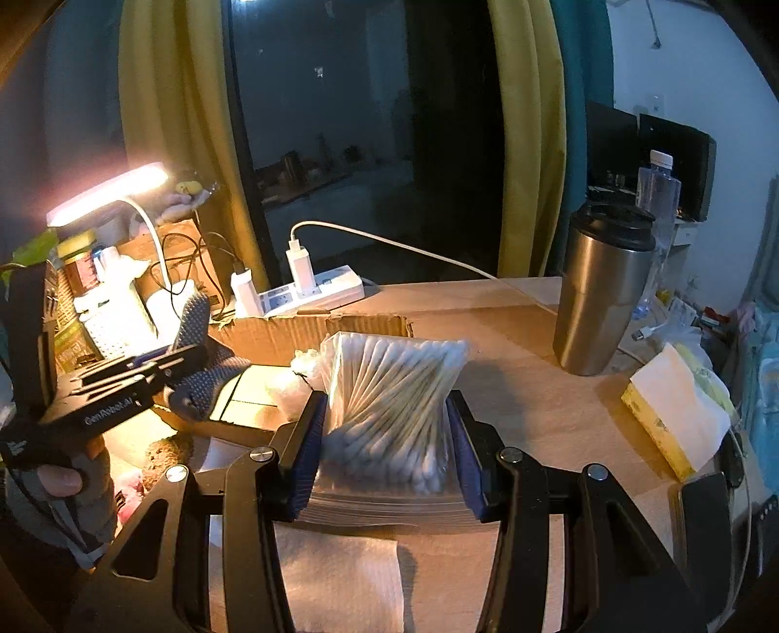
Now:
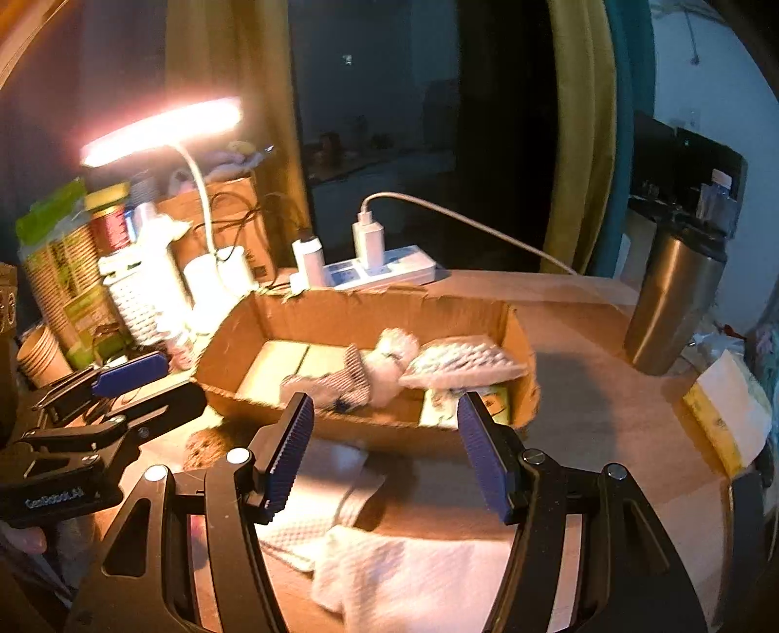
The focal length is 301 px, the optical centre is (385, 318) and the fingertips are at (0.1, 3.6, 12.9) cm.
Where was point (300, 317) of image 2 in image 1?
[235, 342]
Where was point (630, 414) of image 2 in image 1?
[554, 417]
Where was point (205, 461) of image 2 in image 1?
[157, 464]
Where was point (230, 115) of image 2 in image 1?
[159, 177]
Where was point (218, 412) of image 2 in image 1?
[169, 425]
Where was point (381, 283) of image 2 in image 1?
[309, 305]
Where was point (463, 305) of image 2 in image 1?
[363, 323]
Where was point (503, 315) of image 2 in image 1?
[403, 329]
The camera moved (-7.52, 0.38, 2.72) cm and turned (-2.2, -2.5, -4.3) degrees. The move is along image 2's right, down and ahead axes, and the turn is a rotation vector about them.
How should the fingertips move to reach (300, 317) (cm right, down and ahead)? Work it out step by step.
Same point in image 1: (235, 342)
Lens distortion: too large to triangulate
Depth ≈ 29.7 cm
Right of the camera ≈ -8.6 cm
Down from the camera ≈ -0.1 cm
From the fingertips = (right, down, depth) - fingertips = (-8.6, -0.1, 29.7) - (0.1, 3.6, 12.9) = (-8.7, -3.7, 16.8) cm
Is that point where the fingertips would close? no
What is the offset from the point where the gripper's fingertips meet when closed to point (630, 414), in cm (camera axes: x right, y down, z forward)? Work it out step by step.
Same point in image 1: (554, 417)
Lens distortion: too large to triangulate
Depth ≈ 20.4 cm
Right of the camera ≈ 23.3 cm
Down from the camera ≈ 9.1 cm
From the fingertips = (right, down, depth) - fingertips = (23.3, 9.1, 20.4) - (0.1, 3.6, 12.9) = (23.2, 5.5, 7.5) cm
Is that point where the fingertips would close? no
